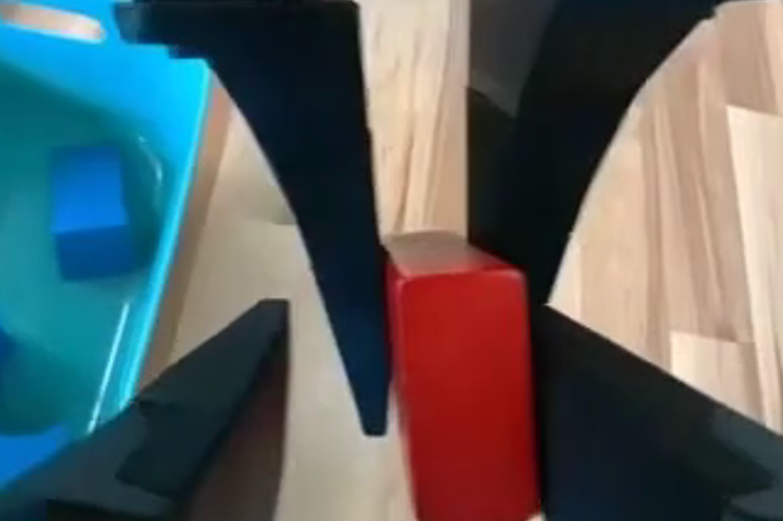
* **nearest to cam (the red block at x=458, y=292|the blue bar block at x=94, y=223):** The red block.
* **the blue bar block at x=94, y=223 width:** 3.0 centimetres.
